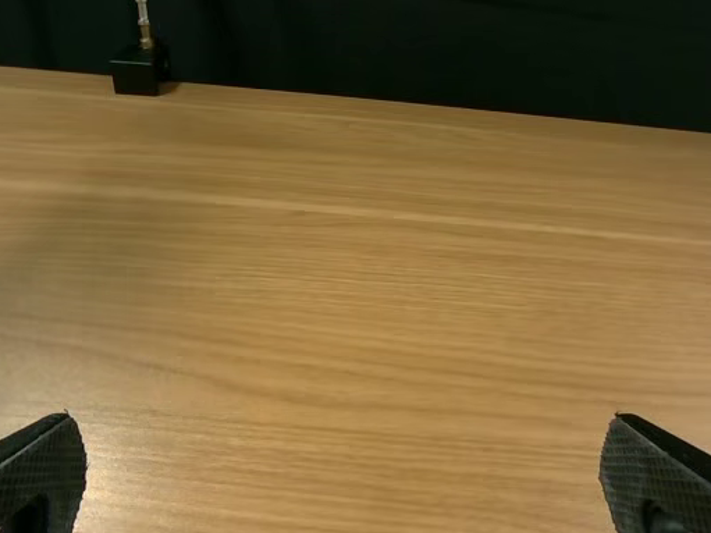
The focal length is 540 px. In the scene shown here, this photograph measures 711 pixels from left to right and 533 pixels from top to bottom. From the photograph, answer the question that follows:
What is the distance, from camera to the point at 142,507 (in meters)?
0.225

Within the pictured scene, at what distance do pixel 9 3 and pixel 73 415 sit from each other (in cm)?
66.1

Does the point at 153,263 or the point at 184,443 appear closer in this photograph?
the point at 184,443

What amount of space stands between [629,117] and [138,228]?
60.5 centimetres

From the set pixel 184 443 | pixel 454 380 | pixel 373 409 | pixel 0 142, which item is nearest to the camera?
pixel 184 443

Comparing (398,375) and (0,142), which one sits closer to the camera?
(398,375)

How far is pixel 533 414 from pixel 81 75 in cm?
57.2

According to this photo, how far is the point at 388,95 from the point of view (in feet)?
2.286

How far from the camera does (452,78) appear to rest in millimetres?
675

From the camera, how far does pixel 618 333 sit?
1.106ft

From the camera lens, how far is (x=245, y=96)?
0.574m

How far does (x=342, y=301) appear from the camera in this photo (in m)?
0.336

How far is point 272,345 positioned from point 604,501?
7.03 inches

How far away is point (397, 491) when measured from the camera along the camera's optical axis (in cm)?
24.2

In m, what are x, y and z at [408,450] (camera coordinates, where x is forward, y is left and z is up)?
(0.259, -0.025, -0.087)

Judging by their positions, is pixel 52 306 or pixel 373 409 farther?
pixel 52 306

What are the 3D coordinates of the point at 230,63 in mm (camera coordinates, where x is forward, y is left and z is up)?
(695, 164, 267)

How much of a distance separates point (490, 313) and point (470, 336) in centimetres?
2.6

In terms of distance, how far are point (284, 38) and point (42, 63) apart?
1.112 feet

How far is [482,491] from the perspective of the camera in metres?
0.246

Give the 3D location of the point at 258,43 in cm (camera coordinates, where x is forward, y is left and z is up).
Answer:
(67.7, 12.4, 28.5)

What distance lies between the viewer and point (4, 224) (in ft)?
1.190

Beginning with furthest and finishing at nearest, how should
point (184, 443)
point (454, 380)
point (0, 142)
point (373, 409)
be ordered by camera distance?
point (0, 142) > point (454, 380) > point (373, 409) > point (184, 443)
